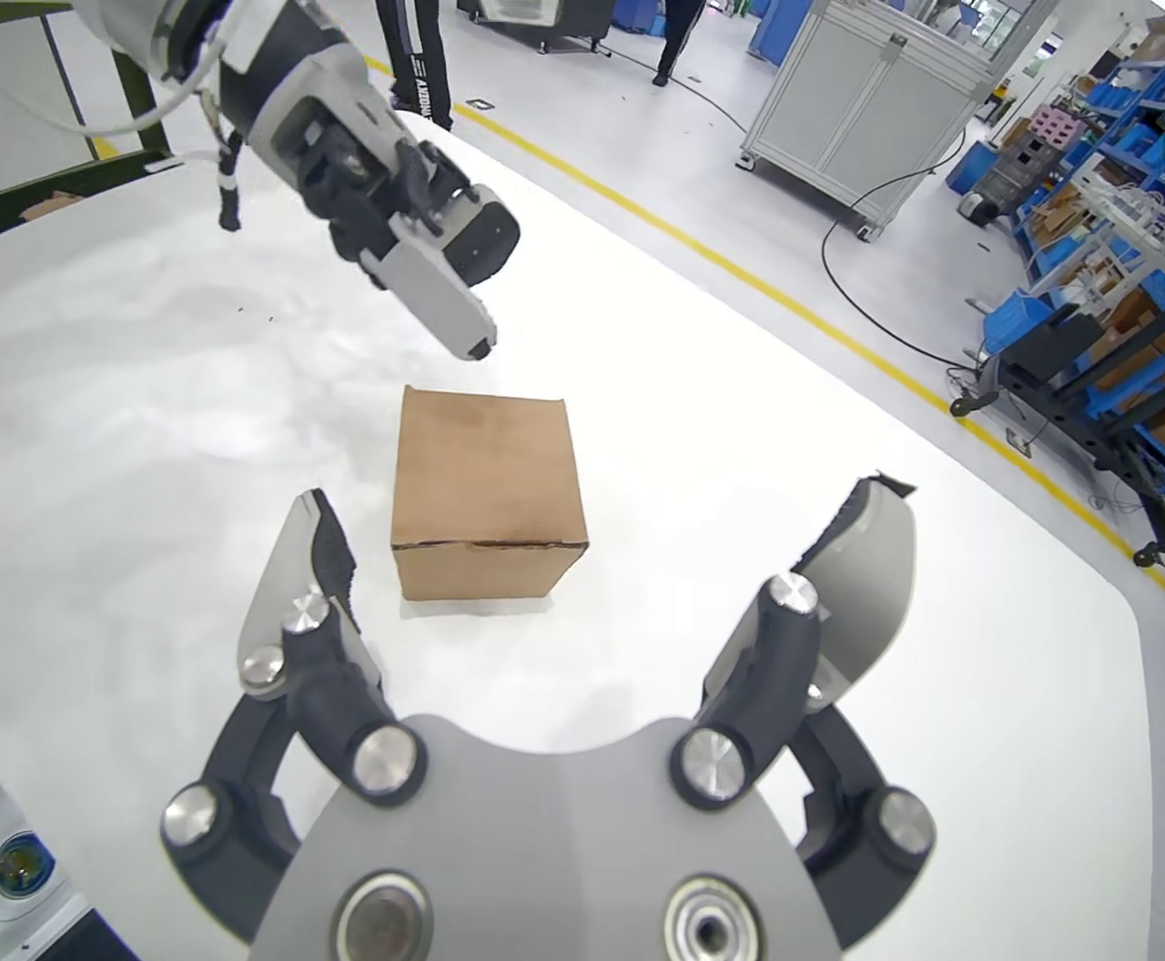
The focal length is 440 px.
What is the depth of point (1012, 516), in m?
0.406
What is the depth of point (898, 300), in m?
2.124
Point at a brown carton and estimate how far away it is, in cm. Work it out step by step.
Pixel: (487, 505)
Opposite edges: (395, 494), (579, 494)
Size in the image = 579 − 395 = 184 px
Real size ≈ 7.9 cm
Distance = focal length × real size ÷ size in the image = 440 × 7.9 ÷ 184 = 18.9 cm
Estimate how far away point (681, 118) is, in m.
2.843
